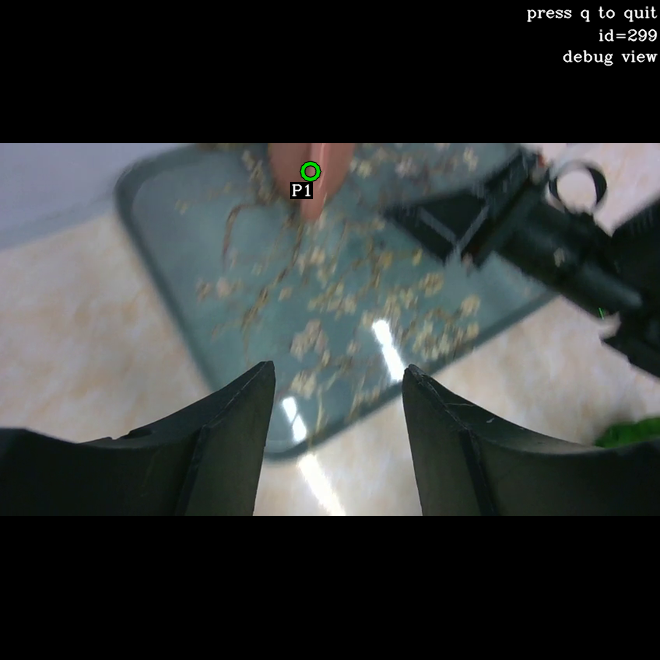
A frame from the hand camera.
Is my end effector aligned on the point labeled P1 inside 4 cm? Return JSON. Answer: {"estimate": true}
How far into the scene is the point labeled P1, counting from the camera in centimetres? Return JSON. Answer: {"estimate_cm": 27.0}
